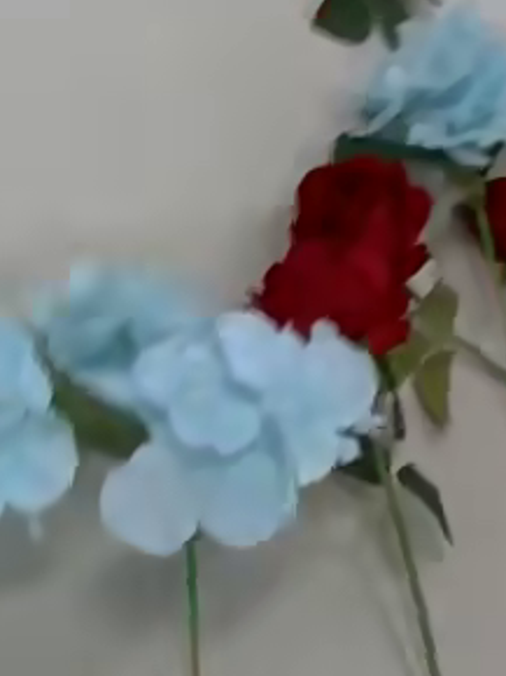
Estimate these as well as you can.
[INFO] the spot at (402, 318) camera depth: 47.5 cm
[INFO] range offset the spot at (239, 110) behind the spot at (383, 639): 7.9 cm
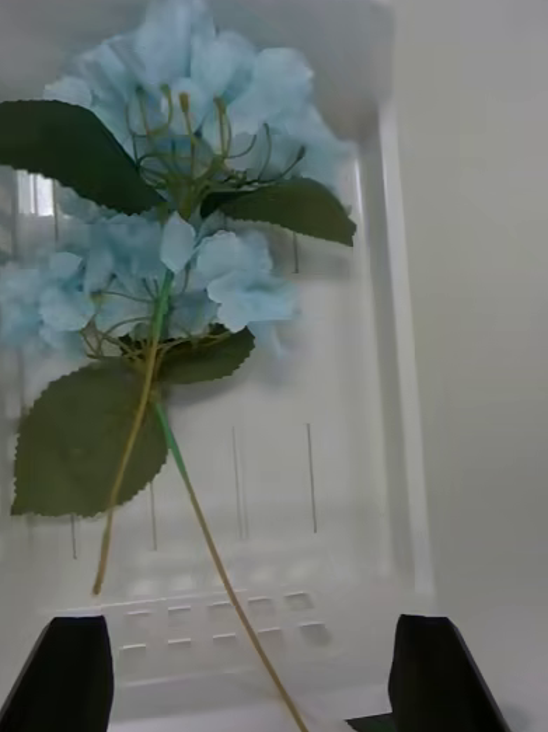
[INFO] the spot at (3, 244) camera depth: 34.1 cm
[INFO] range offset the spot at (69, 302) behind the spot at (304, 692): 6.5 cm
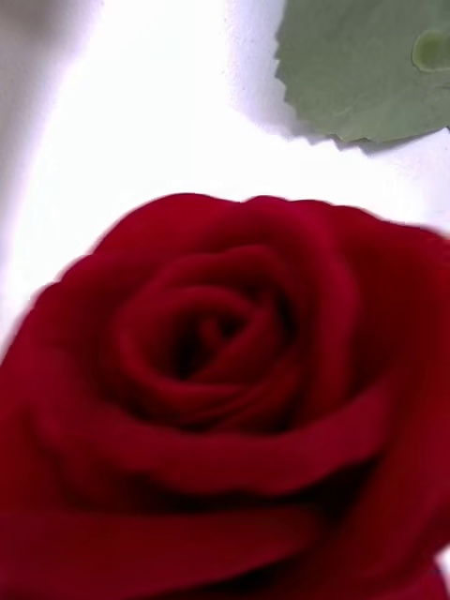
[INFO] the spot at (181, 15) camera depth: 7.7 cm
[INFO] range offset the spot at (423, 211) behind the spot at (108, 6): 2.1 cm
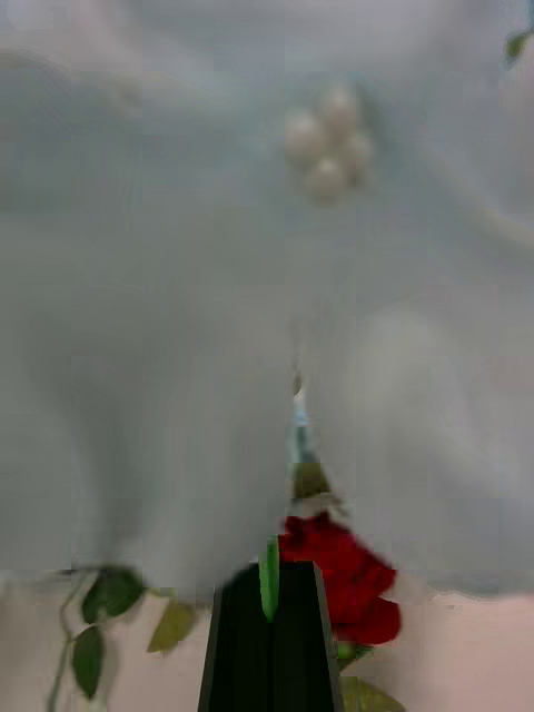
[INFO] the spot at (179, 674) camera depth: 36.8 cm
